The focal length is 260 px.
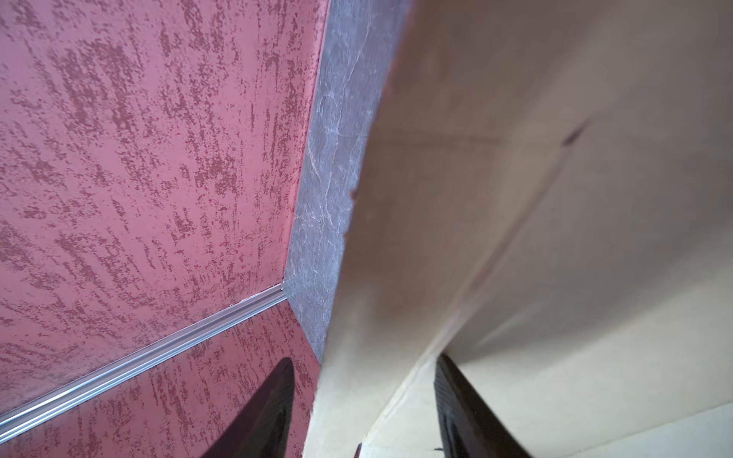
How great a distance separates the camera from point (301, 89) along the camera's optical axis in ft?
1.10

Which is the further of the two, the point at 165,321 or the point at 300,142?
the point at 165,321

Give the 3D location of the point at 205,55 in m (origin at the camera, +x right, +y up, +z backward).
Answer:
(-0.149, 0.150, -0.246)

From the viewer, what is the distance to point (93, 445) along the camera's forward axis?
47.4 cm

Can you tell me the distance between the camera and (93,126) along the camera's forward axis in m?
0.23

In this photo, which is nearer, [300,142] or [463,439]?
[463,439]

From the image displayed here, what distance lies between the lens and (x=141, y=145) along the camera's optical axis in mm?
268

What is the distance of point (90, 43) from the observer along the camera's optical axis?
7.74 inches

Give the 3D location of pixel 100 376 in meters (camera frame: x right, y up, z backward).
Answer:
(-0.520, -0.287, -0.511)

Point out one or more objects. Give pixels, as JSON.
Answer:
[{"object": "box", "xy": [516, 199]}]

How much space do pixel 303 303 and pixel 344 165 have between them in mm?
371

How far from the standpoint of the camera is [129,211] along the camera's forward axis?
1.020 ft

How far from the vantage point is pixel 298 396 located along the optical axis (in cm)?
61.2

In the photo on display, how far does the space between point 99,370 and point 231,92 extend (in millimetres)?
603

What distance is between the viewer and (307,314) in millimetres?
572

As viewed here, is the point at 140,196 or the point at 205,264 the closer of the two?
the point at 140,196

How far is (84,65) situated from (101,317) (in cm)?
38.9

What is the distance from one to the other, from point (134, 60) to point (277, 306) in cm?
61.0
